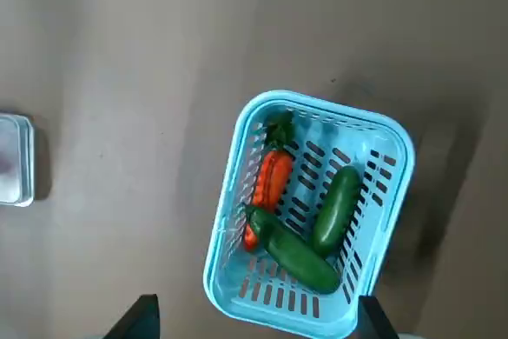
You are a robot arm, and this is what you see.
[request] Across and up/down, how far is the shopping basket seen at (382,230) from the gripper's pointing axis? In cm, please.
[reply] Shift 12.7 cm to the right and 3.0 cm down.
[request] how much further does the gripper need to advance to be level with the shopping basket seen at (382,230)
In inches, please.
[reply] 9.0 in in the pointing direction.
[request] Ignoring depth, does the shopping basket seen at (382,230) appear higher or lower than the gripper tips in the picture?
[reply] The shopping basket seen at (382,230) is higher in the picture.
